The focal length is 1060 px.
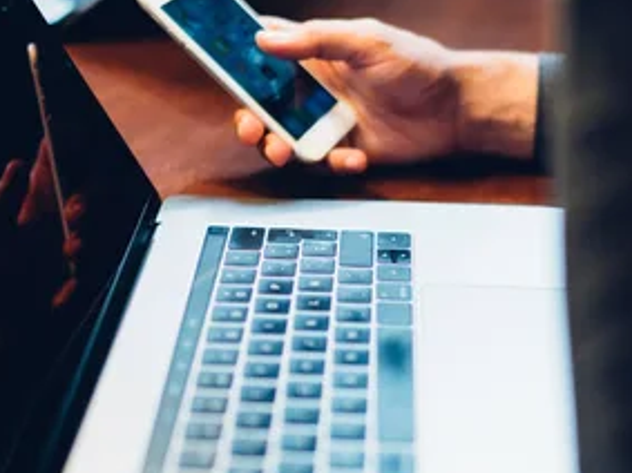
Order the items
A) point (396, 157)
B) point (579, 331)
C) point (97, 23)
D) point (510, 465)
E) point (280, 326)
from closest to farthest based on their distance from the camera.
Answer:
point (579, 331) → point (510, 465) → point (280, 326) → point (396, 157) → point (97, 23)

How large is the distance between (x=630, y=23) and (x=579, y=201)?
56 millimetres

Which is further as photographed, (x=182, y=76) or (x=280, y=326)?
(x=182, y=76)

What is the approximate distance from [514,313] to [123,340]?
8.1 inches

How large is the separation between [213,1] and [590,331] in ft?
1.65

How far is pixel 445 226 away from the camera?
652 mm

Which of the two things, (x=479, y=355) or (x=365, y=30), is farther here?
(x=365, y=30)

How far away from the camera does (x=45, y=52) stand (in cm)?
61

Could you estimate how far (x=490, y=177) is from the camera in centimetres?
75

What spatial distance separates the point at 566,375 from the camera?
0.51 m

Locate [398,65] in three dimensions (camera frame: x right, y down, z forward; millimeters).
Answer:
(60, -123, 767)

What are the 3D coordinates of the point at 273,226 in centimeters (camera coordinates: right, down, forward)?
(-3, -1, 65)

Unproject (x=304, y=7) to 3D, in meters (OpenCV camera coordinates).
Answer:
(-0.01, -0.21, 1.00)

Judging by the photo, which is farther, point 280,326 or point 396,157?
point 396,157

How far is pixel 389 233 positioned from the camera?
65cm

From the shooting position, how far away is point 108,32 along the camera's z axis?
3.16 ft

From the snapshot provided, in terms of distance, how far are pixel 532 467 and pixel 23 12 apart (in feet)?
1.24

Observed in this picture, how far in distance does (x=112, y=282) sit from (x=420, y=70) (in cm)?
30

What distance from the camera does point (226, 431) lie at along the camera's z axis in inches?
18.6

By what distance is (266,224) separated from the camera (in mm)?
658

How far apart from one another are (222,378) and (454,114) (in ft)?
1.12

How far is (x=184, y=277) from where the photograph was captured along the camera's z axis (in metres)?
0.59

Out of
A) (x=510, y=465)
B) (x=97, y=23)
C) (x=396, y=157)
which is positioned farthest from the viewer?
(x=97, y=23)
